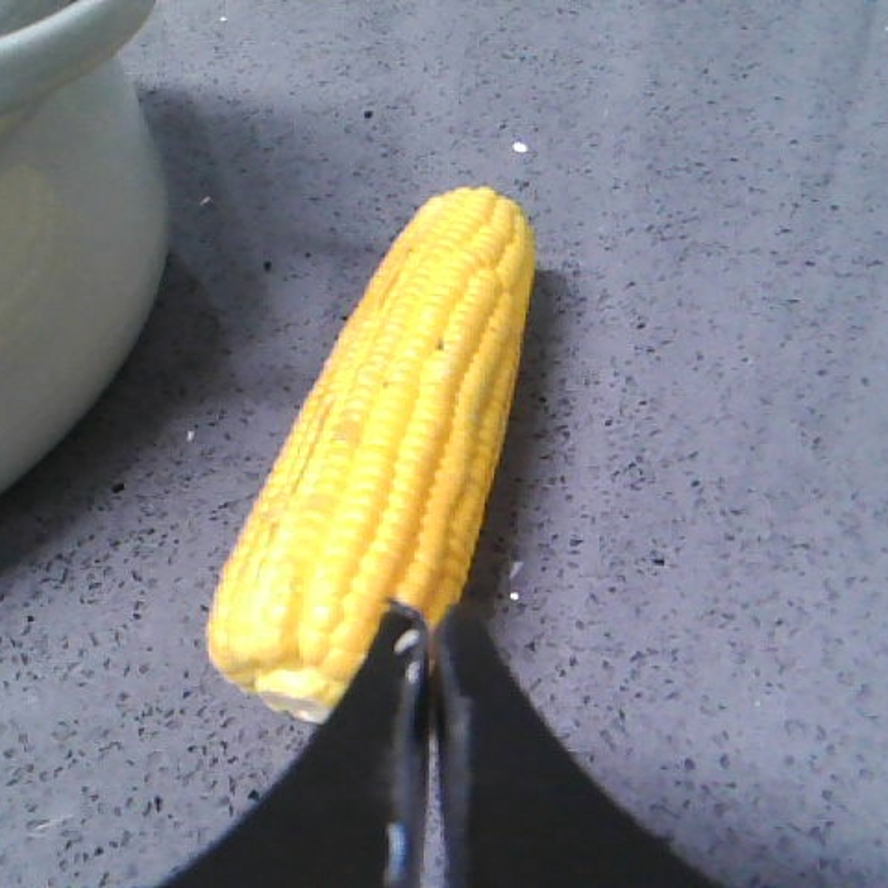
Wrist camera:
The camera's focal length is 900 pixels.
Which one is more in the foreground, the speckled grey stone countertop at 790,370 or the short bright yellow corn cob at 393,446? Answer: the short bright yellow corn cob
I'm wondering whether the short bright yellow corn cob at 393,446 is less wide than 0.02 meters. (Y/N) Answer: N
